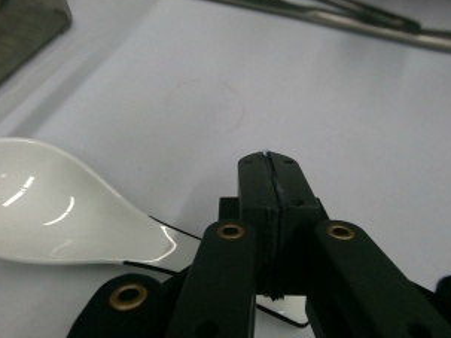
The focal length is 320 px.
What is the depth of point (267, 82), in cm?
17.7
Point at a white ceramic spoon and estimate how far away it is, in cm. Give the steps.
Location: (33, 204)
Endpoints: (64, 264), (72, 155)
Span in the image = √((72 − 64)² + (264 − 155)²) = 109 px
Physical span ≈ 4.1 cm
Distance = focal length × physical span ÷ span in the image = 320 × 4.1 ÷ 109 = 12.0 cm
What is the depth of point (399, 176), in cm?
15.4
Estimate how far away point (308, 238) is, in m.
0.07
